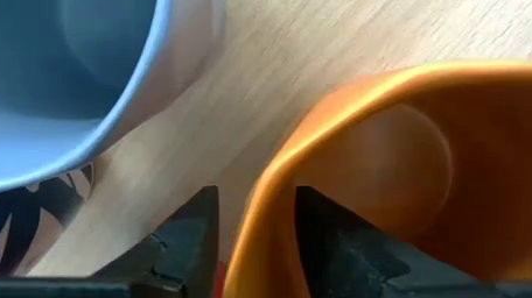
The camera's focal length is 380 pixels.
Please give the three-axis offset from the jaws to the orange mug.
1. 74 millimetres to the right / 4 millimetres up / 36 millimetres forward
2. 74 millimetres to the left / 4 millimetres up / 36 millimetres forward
1.
